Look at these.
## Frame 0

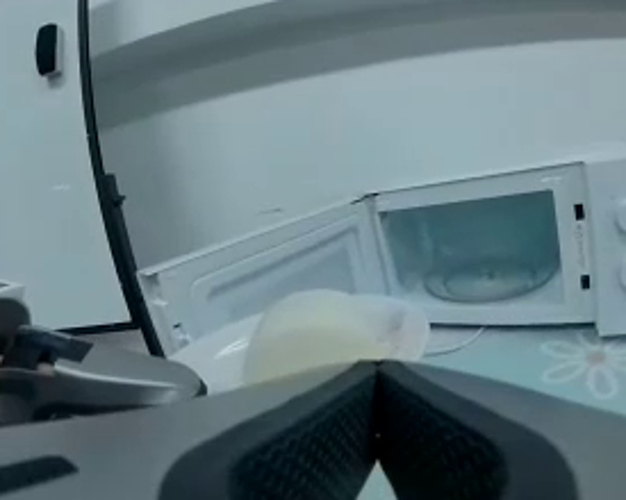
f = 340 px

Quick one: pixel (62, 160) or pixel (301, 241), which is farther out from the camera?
pixel (62, 160)
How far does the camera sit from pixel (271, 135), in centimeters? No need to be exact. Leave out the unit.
90
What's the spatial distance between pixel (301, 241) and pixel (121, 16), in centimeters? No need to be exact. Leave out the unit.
80
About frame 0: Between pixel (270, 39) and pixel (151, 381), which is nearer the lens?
pixel (151, 381)
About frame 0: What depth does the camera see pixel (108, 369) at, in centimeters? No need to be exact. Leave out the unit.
17
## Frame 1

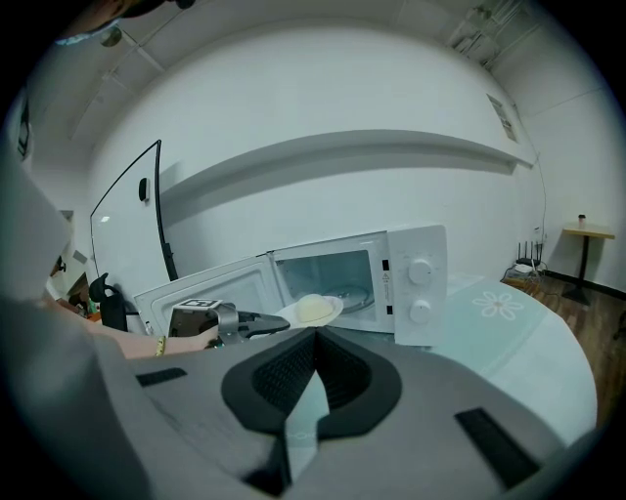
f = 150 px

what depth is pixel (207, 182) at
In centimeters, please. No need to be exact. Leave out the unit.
73
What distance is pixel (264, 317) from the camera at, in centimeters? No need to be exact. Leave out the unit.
24
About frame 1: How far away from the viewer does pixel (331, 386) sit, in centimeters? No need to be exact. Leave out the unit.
8
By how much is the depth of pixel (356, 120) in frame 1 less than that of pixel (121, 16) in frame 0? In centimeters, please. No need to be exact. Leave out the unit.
15
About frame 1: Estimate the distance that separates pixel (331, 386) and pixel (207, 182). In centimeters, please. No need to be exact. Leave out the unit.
106
